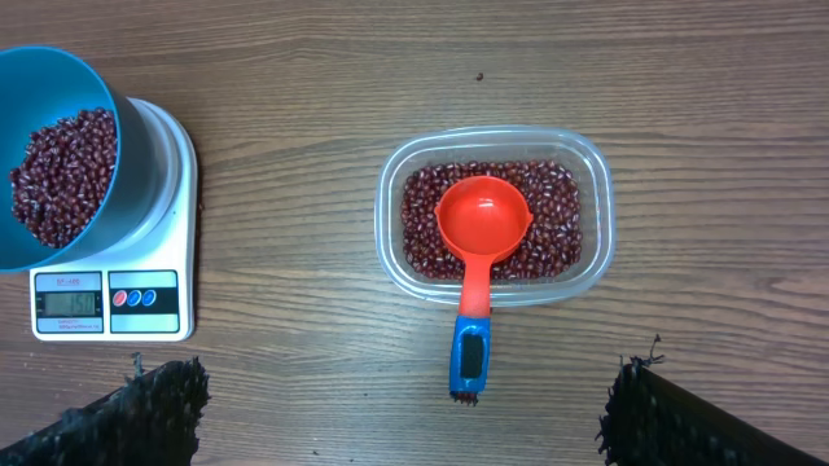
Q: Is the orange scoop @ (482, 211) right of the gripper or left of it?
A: Right.
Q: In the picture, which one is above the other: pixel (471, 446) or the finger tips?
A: The finger tips.
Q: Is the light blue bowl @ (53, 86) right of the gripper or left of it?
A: Left.
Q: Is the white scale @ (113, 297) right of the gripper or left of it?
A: Left.
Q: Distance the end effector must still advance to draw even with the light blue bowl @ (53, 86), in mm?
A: Approx. 289mm.
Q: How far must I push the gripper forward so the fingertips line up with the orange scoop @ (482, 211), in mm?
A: Approx. 219mm.
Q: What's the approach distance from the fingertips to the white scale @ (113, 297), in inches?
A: Approx. 9in.
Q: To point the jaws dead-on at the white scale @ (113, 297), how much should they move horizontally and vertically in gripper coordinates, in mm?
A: 266mm left, 136mm down.
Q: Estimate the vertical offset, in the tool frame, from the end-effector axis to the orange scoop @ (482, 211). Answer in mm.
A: 45mm down.
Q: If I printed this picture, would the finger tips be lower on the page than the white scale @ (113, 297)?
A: Yes.
